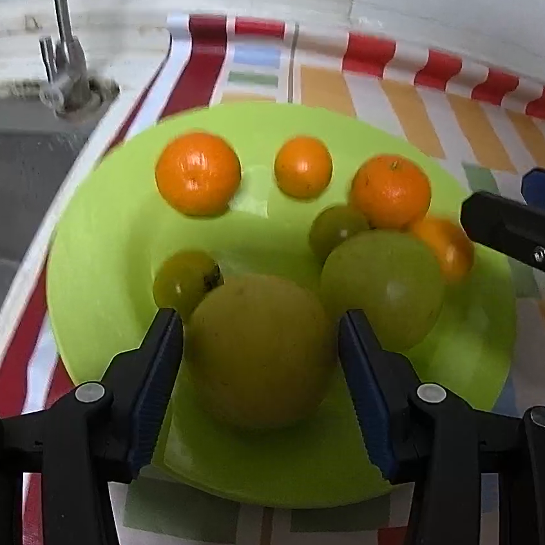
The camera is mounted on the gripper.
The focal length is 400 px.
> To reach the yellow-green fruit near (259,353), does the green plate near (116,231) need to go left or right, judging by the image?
Right.
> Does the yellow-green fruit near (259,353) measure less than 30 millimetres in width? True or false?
False.
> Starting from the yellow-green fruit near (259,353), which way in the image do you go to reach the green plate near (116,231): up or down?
Up.
